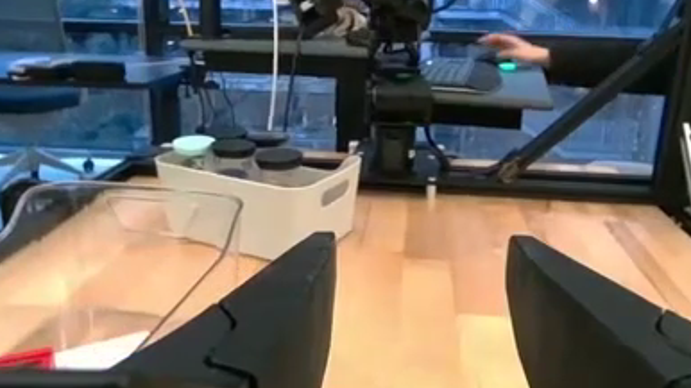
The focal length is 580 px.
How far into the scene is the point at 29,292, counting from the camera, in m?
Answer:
~0.517 m
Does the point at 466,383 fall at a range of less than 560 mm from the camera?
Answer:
yep
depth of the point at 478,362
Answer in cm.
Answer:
~43.0 cm
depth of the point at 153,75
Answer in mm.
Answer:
~2089 mm
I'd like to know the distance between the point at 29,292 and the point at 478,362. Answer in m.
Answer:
~0.385 m
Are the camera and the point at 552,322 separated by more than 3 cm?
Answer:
yep
